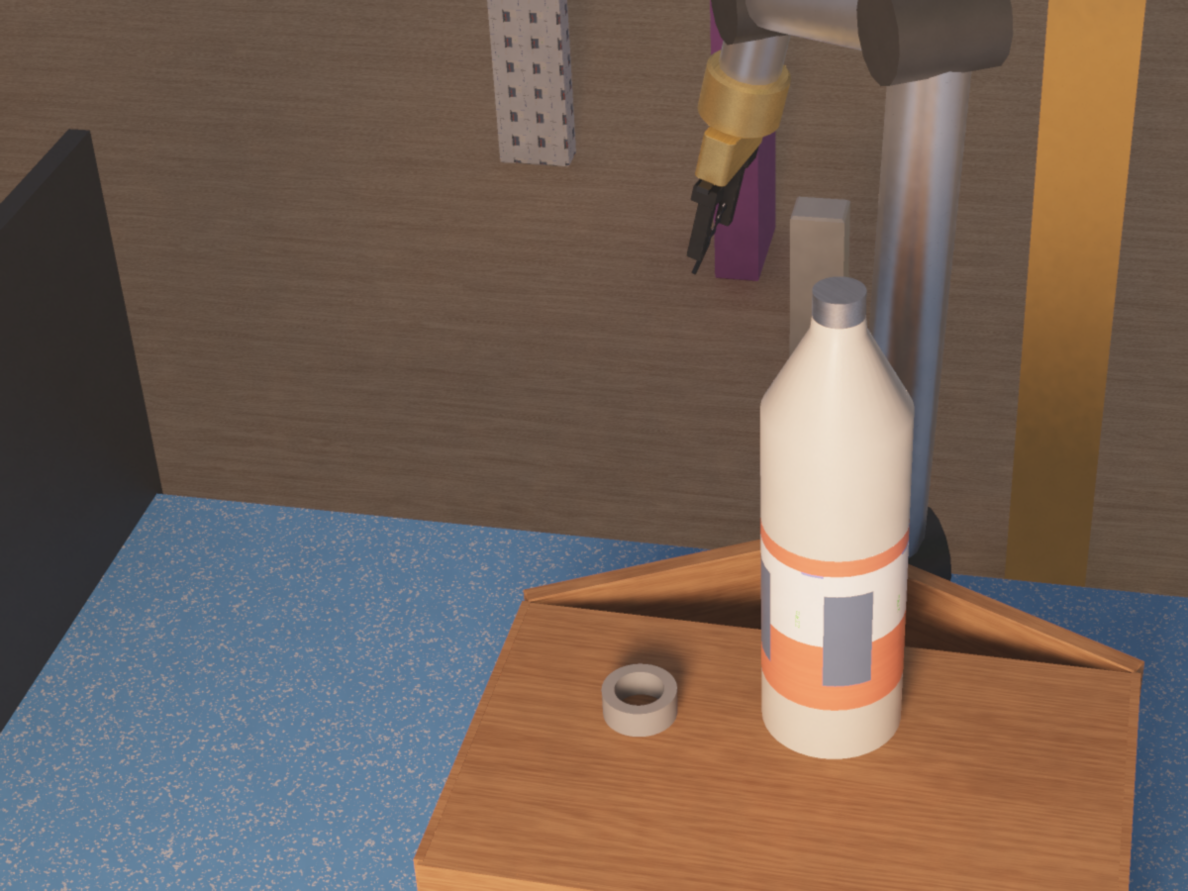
Q: how far point <1013, 751> from the bottle near <835, 535>
Use m. Tell me briefly.
A: Roughly 0.21 m.
Q: Would you say the bottle near <835, 535> or point <710, 530> is farther from the camera? Answer in a sentence.
A: Point <710, 530> sits farther back.
Q: Is point <998, 860> less than 0.8 m from the camera? Yes or no?
A: no
Q: Need the closer of point <115, 31> and point <729, 529> to the camera. Answer in a sentence.
A: Point <729, 529> is nearer.
